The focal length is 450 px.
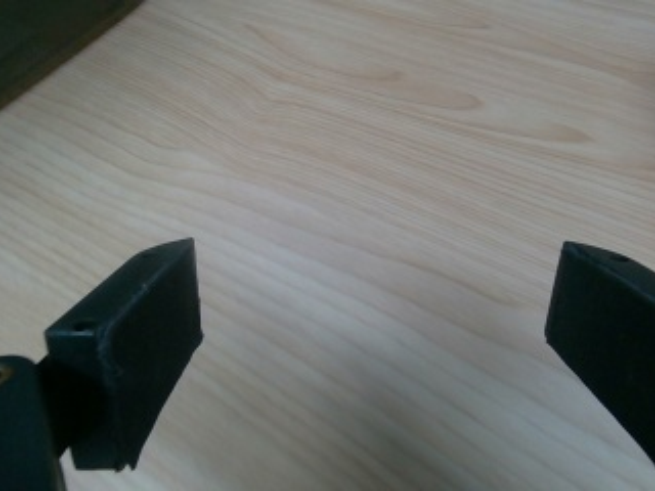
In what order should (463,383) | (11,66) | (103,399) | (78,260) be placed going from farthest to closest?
(11,66) → (78,260) → (463,383) → (103,399)

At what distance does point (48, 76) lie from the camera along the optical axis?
23.7 cm

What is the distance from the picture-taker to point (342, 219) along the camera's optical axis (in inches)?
7.05

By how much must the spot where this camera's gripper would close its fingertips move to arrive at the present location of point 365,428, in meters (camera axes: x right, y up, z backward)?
(0.002, -0.050, -0.024)

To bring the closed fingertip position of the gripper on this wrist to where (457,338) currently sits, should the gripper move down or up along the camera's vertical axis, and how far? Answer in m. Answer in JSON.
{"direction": "down", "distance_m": 0.025}

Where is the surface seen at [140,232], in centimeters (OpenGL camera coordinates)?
(-7.6, 0.5, -18.0)

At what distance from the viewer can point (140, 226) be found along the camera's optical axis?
0.182 metres

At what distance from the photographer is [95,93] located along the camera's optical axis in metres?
0.229

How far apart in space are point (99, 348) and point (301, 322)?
0.315 feet

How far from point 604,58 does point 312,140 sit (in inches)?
6.26

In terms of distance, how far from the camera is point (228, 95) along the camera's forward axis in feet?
0.732

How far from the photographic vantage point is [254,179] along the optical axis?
7.58 inches

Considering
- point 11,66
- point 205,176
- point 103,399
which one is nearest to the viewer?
point 103,399

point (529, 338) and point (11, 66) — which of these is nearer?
point (529, 338)

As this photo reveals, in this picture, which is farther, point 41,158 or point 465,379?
point 41,158

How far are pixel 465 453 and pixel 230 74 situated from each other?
203 mm

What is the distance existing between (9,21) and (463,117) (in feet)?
0.899

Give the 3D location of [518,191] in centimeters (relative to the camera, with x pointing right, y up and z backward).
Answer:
(7.9, 2.2, -18.3)

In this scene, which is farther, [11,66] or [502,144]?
[11,66]

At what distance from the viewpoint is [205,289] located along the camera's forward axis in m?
0.165

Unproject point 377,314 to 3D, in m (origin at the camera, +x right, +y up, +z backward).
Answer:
(0.018, -0.024, -0.156)

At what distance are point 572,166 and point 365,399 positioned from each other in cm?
13.3

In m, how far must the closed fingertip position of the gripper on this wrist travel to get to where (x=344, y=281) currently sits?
0.052

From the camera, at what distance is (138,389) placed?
0.073 m

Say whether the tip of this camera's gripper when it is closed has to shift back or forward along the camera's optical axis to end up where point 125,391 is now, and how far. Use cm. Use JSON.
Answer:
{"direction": "back", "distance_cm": 4.3}

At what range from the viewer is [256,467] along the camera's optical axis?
0.132m

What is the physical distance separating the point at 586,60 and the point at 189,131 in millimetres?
203
